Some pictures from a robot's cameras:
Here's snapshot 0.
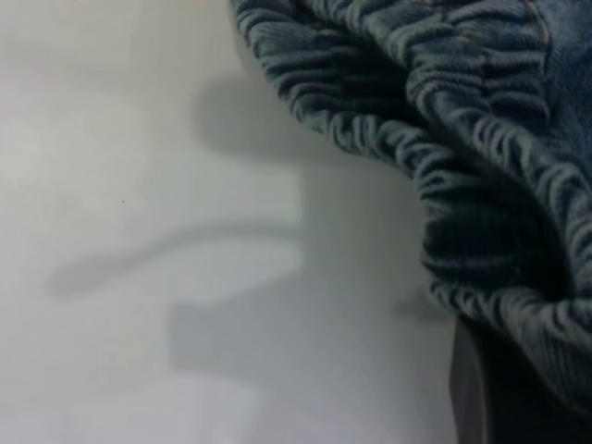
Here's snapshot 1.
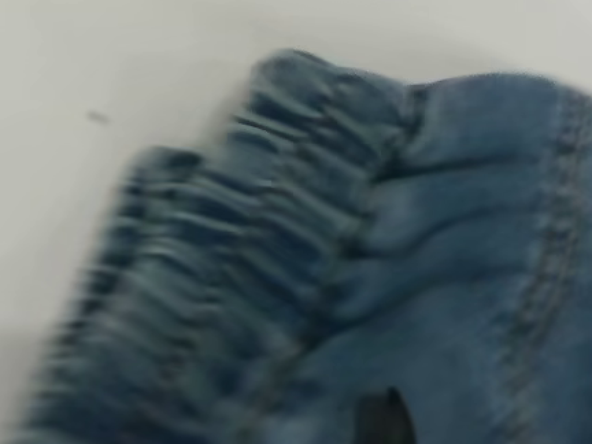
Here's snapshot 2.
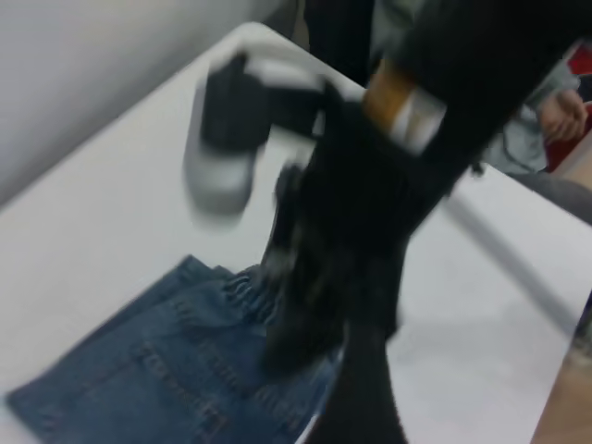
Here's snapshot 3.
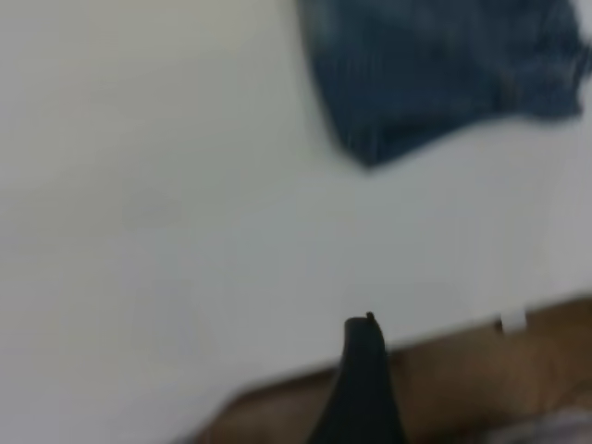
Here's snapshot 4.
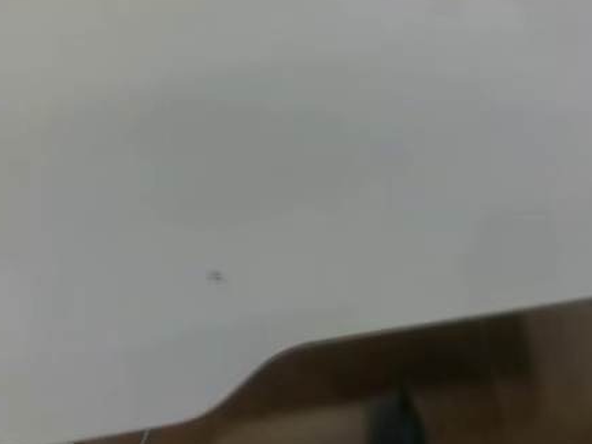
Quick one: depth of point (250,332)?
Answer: 0.368 metres
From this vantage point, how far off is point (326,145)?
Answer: 0.402 metres
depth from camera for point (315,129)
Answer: 0.405 metres
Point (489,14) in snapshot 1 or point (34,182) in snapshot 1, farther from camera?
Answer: point (489,14) in snapshot 1
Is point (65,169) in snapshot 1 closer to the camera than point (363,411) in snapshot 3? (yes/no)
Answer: no
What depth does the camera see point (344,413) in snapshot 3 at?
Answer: 0.089 metres
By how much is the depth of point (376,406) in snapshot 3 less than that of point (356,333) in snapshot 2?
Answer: 0.025 metres
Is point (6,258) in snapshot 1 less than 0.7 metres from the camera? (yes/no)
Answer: yes
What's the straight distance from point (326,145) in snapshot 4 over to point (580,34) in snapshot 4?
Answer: 0.139 metres
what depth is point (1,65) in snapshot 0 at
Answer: 0.262 metres
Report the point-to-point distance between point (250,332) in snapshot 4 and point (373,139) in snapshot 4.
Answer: 0.111 metres
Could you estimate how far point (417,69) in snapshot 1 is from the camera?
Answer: 0.413 metres
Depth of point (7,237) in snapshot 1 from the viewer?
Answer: 0.300 metres
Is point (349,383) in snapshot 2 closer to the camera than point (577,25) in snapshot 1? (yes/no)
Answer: yes
